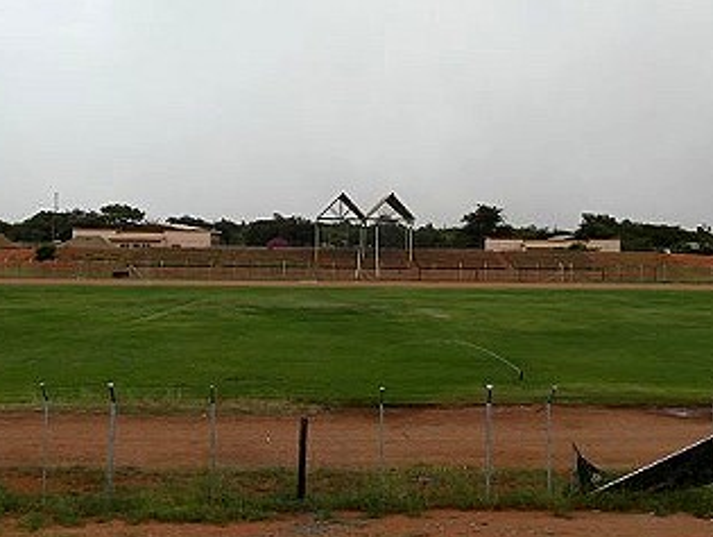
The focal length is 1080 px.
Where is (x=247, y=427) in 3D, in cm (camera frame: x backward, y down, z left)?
(-2471, 354, 244)

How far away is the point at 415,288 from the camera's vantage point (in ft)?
240

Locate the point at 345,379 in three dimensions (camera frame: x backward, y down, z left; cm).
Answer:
(-3091, 311, 32)

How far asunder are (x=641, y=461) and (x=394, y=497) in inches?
233

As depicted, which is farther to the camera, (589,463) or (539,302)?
(539,302)

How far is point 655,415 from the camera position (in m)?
26.4

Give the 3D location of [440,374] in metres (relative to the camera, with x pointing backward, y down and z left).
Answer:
(-32.08, 3.10, -2.45)

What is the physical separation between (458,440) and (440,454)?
4.35ft

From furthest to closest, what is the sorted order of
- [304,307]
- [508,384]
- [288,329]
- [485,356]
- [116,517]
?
[304,307]
[288,329]
[485,356]
[508,384]
[116,517]

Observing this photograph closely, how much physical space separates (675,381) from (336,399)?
10623 mm

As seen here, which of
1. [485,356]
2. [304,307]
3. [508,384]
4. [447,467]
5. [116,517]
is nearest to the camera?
[116,517]

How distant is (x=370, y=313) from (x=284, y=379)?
67.0ft

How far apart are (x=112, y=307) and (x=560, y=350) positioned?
24.2 meters

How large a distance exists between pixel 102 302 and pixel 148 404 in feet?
100

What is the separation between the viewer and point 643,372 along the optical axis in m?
33.5

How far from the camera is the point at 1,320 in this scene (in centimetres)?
4673

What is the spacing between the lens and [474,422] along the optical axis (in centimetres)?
2533

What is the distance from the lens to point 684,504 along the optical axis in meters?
18.2

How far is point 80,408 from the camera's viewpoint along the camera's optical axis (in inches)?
1031

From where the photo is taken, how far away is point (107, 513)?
1783cm

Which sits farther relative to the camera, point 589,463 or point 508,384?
point 508,384

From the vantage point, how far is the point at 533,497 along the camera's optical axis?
60.7 ft

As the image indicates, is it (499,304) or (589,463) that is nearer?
(589,463)
